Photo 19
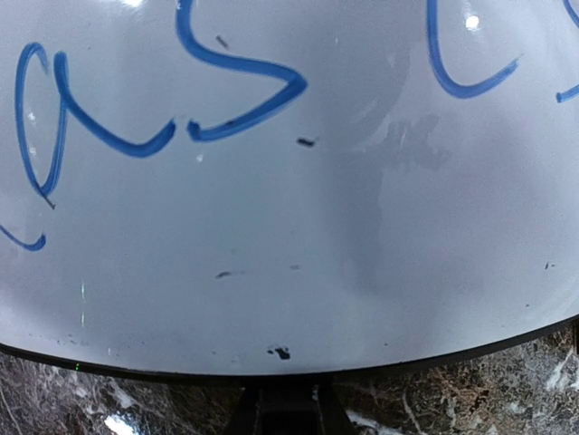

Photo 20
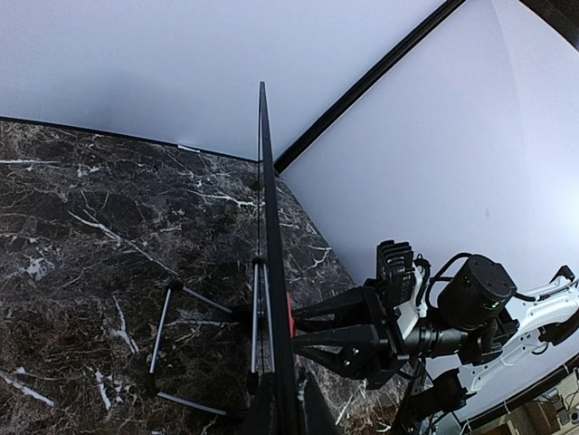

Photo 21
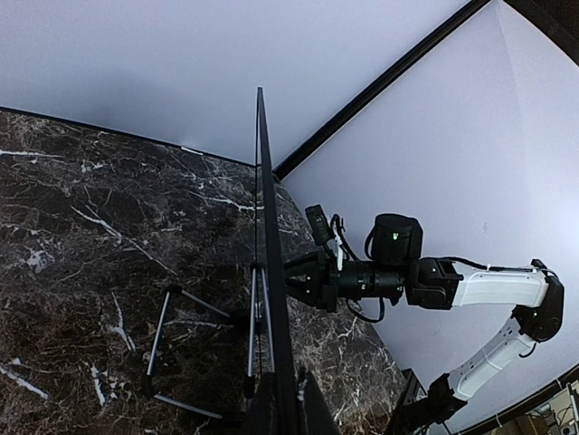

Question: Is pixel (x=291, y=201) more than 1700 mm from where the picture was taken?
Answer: no

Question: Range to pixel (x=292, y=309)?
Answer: The camera is 552 mm from pixel (x=292, y=309).

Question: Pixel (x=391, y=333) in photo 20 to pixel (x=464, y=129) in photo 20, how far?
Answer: I'd say 687 mm.

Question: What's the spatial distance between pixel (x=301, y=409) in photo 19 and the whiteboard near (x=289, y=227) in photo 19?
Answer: roughly 50 mm

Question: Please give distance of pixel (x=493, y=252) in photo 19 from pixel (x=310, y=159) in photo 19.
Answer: Close to 49 mm.

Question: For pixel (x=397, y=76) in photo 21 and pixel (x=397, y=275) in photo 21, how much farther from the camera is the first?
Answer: 382 mm farther.

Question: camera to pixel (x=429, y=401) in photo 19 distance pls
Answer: I'd estimate 94 mm.

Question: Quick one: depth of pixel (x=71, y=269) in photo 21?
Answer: It's 282 mm away.

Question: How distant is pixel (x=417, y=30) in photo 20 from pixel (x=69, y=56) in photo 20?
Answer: My estimate is 871 mm.

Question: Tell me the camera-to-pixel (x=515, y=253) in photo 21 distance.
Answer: 646 mm.

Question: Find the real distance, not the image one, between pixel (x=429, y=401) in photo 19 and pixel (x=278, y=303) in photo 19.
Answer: Looks like 82 mm.

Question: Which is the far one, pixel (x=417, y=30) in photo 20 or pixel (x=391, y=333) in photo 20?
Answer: It's pixel (x=417, y=30) in photo 20.

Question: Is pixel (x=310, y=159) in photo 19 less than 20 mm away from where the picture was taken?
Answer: no

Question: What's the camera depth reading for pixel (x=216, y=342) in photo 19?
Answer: The camera is 68 mm from pixel (x=216, y=342) in photo 19.

